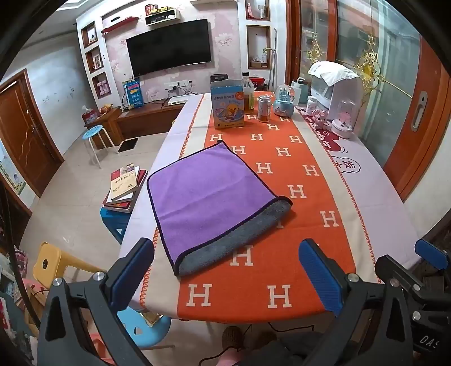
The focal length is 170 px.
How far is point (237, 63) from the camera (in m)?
1.80
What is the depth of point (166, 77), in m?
1.93
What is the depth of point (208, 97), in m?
0.96
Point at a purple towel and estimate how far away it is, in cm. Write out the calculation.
Location: (209, 194)
Edges: (159, 232), (259, 177)
Apparent span = sqrt((259 - 159)^2 + (232 - 177)^2) = 114 px
Real span ≈ 29.3 cm
Depth = focal length * real span / apparent span = 170 * 29.3 / 114 = 43.7 cm
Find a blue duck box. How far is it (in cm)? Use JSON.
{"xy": [227, 104], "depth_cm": 59.5}
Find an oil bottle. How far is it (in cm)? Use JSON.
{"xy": [248, 94], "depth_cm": 68.6}
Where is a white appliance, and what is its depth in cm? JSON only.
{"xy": [338, 84], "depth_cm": 54.4}
